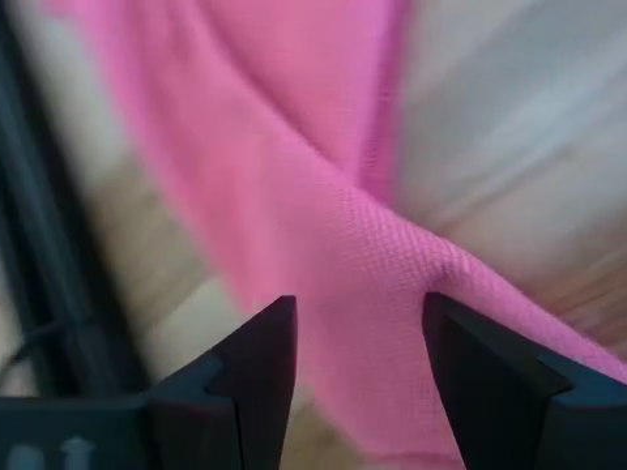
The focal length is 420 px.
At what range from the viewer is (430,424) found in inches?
4.78

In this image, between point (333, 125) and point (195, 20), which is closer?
point (333, 125)

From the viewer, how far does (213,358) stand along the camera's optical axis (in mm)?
70

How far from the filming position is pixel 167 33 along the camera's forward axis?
183 millimetres

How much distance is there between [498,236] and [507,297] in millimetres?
17

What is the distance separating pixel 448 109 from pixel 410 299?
0.185 ft

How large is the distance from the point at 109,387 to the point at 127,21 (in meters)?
0.169

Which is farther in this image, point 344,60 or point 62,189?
point 62,189

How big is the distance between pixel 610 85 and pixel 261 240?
112mm

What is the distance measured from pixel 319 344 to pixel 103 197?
0.501ft

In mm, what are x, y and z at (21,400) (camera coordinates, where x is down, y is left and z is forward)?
(14, 25, 36)

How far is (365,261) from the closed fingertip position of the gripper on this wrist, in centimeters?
2.0

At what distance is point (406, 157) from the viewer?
0.130m

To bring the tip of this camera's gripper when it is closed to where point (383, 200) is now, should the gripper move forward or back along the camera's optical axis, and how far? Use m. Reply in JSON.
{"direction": "forward", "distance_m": 0.022}

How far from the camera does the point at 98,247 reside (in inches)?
8.86

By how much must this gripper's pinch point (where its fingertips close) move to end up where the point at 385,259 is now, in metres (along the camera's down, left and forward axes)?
(-0.013, -0.009, 0.010)

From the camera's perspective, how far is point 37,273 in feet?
0.764

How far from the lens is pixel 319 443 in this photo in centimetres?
15.0

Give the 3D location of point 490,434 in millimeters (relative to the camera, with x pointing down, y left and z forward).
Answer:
(34, -31, 72)

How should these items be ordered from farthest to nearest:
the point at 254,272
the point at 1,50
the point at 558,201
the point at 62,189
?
1. the point at 1,50
2. the point at 62,189
3. the point at 254,272
4. the point at 558,201

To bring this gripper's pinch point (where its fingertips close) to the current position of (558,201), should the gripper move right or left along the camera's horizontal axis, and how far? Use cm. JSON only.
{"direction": "right", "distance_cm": 5.1}

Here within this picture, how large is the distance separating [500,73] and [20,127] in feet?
0.836

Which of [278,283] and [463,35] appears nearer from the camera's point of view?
[463,35]

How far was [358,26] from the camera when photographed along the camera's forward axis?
0.440 ft

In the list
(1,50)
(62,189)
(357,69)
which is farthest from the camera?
(1,50)

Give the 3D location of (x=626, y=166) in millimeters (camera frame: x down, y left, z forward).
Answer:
(-16, -75, 99)

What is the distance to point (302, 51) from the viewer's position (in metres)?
0.145
